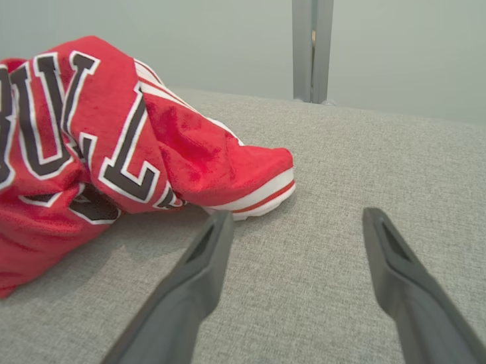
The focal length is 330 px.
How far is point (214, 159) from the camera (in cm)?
18.7
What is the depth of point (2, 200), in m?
0.15
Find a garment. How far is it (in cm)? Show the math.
Location: (78, 146)
Endpoints: (60, 45), (116, 219)
Apparent size = √((116 − 60)² + (219 − 45)²) = 183 px
Physical size ≈ 9.9 cm
Depth = focal length × physical size ÷ apparent size = 330 × 9.9 ÷ 183 = 17.9 cm
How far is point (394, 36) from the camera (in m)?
0.59
